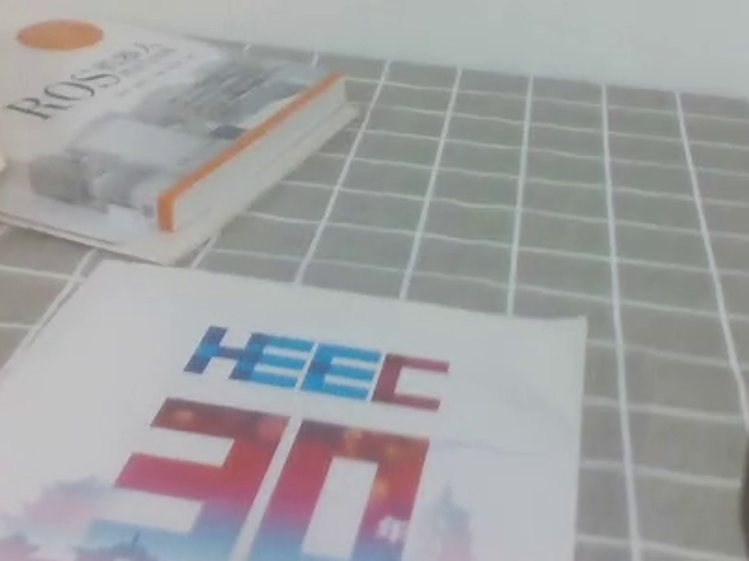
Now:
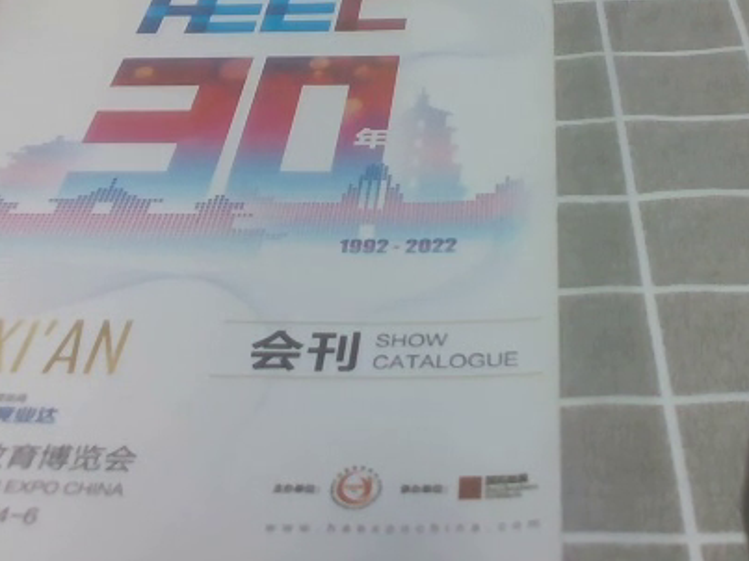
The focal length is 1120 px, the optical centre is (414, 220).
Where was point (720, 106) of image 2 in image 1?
[733, 550]
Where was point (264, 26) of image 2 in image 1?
[305, 384]
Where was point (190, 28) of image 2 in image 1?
[235, 374]
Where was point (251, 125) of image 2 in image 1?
[279, 494]
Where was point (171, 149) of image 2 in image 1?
[198, 508]
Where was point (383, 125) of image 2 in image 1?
[406, 516]
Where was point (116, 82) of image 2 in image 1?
[155, 422]
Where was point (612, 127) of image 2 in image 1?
[627, 552]
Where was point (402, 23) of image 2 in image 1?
[436, 403]
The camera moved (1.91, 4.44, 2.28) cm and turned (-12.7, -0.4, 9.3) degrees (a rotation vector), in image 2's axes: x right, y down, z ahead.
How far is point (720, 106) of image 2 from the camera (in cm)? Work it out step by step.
Same point in image 1: (733, 550)
Lens distortion: small
Without the rotation = (733, 550) rotated by (12.7, 0.4, -9.3) degrees = (758, 240)
Disparity in y = 240 − 106 = 134 px
Pixels from centre = 240 − 220 = 20 px
Depth = (focal length × move down − pixels from centre × move ahead) ÷ disparity = (1120 × 4.44 − 20 × 2.28) ÷ 134 = (4972.8 − 45.6) ÷ 134 = 4927.2 ÷ 134 = 36.8 cm
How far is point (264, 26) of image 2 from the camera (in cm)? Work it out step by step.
Same point in image 1: (305, 384)
Lens distortion: small
Without the rotation = (305, 384) rotated by (12.7, 0.4, -9.3) degrees = (321, 150)
Disparity in y = 150 − 26 = 124 px
Pixels from centre = 150 − 220 = -70 px
Depth = (focal length × move down − pixels from centre × move ahead) ÷ disparity = (1120 × 4.44 − (-70) × 2.28) ÷ 124 = (4972.8 − (-159.6)) ÷ 124 = 5132.4 ÷ 124 = 41.4 cm
